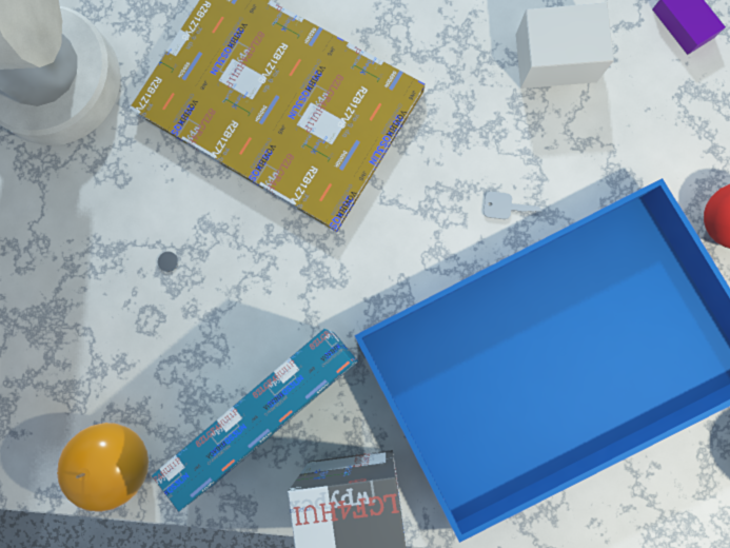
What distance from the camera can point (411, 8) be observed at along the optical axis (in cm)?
59.3

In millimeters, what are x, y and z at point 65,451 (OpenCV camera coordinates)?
(-261, 155, 483)

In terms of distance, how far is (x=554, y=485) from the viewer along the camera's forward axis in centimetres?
49.2

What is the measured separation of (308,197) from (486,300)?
0.197 meters

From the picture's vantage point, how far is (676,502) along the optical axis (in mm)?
518

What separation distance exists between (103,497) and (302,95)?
0.412 m

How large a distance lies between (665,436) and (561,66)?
0.340m

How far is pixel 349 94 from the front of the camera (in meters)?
0.565

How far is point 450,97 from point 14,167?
457 millimetres

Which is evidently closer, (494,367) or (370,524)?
(370,524)

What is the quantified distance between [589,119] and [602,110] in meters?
0.016

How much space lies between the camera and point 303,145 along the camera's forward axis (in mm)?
560

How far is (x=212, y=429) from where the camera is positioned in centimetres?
44.8

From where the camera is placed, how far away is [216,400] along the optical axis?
1.786ft

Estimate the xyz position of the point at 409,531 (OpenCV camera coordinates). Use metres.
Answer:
(0.041, 0.238, 0.522)

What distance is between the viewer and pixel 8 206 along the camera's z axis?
0.579 m

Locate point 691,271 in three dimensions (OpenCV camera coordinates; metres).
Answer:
(0.301, -0.002, 0.537)

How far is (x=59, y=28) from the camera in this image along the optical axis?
500 millimetres

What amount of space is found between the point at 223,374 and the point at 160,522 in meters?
0.151
